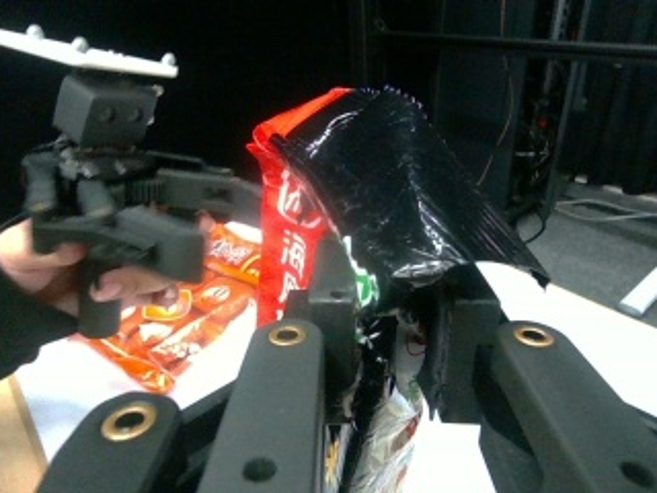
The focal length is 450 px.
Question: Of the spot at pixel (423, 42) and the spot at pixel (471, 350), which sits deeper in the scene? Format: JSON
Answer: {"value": "spot at pixel (423, 42)"}

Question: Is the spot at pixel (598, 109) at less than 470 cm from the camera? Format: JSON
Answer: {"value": true}

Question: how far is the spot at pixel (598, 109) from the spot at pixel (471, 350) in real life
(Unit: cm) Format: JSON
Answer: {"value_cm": 227.8}

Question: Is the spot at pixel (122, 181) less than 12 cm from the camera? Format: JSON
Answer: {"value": false}

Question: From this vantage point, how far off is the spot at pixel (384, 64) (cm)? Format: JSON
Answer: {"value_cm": 154.3}

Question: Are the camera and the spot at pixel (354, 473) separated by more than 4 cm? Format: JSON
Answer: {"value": true}

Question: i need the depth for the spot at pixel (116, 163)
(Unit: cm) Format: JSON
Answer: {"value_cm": 24.2}

